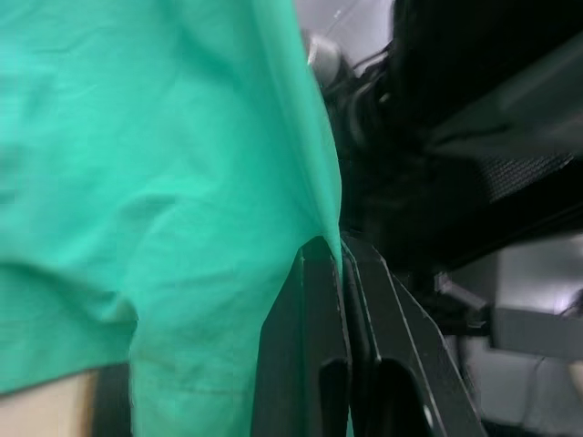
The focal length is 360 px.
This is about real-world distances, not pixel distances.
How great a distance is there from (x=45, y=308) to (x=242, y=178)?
76 mm

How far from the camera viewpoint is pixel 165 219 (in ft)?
0.350

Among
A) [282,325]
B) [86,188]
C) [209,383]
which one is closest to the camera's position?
[282,325]

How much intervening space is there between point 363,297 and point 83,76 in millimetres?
132

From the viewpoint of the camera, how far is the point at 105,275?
4.18 inches

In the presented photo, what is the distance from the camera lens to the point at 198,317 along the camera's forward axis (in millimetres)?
93

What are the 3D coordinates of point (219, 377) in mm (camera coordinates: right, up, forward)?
(-18, -39, 88)

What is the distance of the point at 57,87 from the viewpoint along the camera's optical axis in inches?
5.23

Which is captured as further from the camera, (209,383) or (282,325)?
(209,383)

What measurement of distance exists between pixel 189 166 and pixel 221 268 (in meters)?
0.036

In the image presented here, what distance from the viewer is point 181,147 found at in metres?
0.116

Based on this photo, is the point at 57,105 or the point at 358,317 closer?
the point at 358,317

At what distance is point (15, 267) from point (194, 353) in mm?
73

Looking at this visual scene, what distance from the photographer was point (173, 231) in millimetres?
105

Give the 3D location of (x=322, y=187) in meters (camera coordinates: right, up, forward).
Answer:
(0.007, 0.007, 0.080)

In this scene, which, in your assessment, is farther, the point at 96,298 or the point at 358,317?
the point at 96,298

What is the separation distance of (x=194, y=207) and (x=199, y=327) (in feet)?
0.115

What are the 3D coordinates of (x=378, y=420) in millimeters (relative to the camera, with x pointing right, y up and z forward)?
(15, -35, 61)

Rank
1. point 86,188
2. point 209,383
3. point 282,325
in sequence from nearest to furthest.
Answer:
point 282,325, point 209,383, point 86,188

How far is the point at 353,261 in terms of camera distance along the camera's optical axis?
6.7 centimetres

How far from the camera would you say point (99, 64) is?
0.439 ft

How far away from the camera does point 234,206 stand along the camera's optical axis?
0.107 meters
